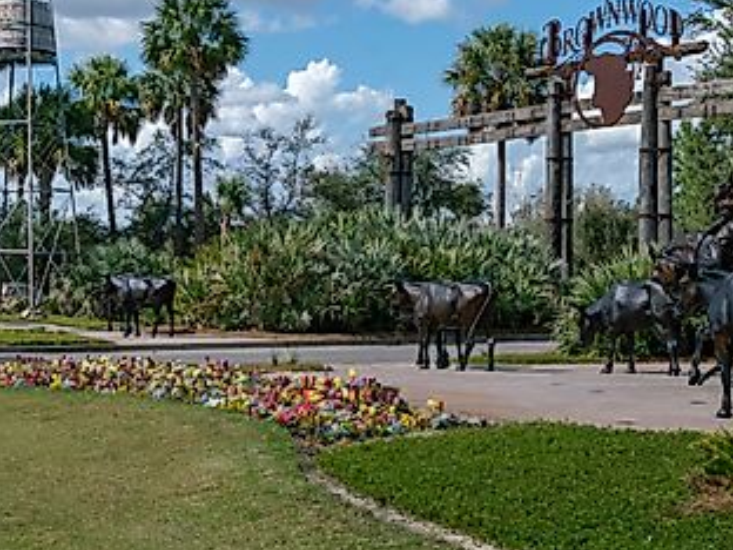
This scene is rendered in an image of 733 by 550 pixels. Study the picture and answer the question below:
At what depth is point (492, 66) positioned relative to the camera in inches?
2204

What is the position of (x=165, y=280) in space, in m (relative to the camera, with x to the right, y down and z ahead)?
(-4.54, 0.12, 32.98)

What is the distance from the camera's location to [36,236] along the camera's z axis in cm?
4756

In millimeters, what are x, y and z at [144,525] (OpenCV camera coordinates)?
(-1557, 1742, 10330)

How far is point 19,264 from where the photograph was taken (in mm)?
48854

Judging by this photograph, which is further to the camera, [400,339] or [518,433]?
[400,339]

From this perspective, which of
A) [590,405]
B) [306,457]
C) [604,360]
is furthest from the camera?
[604,360]

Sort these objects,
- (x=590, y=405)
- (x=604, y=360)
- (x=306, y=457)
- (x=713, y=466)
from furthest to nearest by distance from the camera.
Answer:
(x=604, y=360) → (x=590, y=405) → (x=306, y=457) → (x=713, y=466)

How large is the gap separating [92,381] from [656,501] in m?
10.4

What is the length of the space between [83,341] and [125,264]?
12.7 m

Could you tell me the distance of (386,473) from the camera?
11.3 metres

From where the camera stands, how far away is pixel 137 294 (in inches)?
1284

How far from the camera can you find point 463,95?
56.5 metres

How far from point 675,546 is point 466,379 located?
11.3 metres

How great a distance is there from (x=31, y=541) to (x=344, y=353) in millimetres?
17768

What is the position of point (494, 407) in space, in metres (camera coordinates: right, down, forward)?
(1.37, 1.42, 15.98)

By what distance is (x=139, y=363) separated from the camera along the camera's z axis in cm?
2142

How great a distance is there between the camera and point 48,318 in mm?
42136

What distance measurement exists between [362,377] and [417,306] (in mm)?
4105

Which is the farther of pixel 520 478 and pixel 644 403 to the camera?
pixel 644 403

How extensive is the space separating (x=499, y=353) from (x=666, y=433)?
45.0 ft

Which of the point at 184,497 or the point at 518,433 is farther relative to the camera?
the point at 518,433

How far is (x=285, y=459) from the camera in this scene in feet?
39.9
